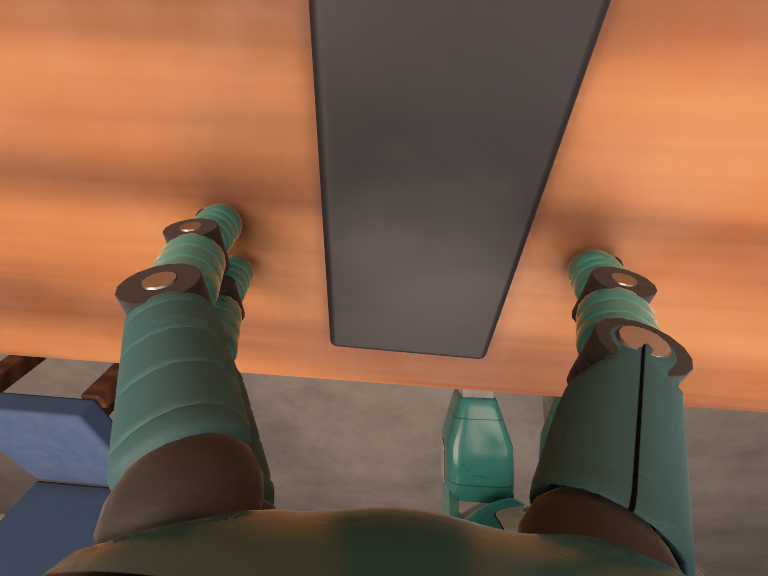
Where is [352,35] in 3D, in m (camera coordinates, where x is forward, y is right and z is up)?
(0.084, -0.009, 0.070)

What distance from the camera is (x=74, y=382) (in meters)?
1.448

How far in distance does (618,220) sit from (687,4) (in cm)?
6.2

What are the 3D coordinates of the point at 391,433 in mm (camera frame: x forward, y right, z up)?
(1509, 37, -724)

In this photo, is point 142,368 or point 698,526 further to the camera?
point 698,526

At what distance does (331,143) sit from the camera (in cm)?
10.0

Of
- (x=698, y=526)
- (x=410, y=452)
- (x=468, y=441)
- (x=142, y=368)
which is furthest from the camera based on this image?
(x=698, y=526)

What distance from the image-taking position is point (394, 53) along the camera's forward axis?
0.086 m

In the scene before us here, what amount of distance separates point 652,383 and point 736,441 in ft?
6.897

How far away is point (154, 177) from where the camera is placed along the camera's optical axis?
11.9cm

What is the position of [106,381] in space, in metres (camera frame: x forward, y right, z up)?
(0.770, -0.705, -0.237)

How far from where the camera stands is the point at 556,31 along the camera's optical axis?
8.1 centimetres

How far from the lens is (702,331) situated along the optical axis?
143 millimetres

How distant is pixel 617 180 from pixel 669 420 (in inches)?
3.39

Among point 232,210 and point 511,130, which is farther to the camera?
point 232,210

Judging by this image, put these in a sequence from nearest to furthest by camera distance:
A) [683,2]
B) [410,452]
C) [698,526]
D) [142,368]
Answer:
[142,368] → [683,2] → [410,452] → [698,526]

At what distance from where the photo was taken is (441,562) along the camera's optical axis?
29 millimetres

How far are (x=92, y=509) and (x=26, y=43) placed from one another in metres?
1.259

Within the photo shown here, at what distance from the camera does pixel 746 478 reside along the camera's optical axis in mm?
1519

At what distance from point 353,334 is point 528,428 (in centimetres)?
156.5

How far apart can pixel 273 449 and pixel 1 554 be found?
3.278 feet

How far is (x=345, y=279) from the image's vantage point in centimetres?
13.0
